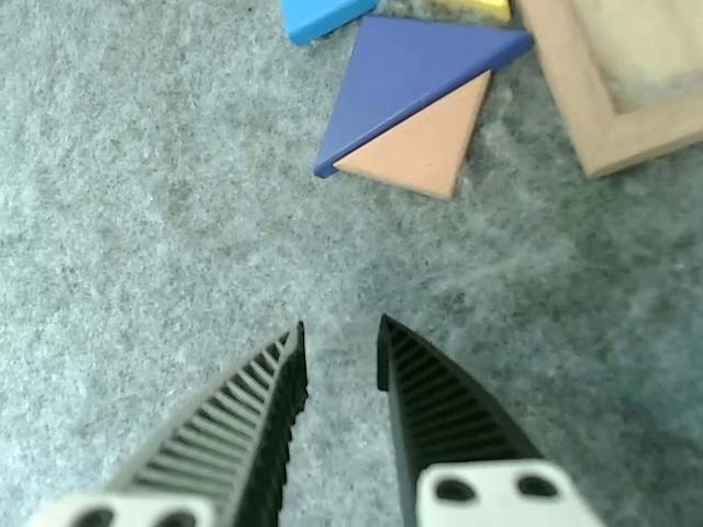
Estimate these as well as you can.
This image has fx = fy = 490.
**Question:** Estimate depth: the point at <189, 337>.
**Answer:** Roughly 17.3 centimeters from the viewpoint.

**Question:** Depth of the point at <176, 337> from the viewer?
**Answer:** It's roughly 17.6 centimeters from the lens.

**Question:** Compute the depth of the point at <439, 507> in camera coordinates.
**Answer:** Roughly 7.3 centimeters.

**Question:** distance from camera to the point at <575, 38>?
**Answer:** 11.9 centimeters from the camera.

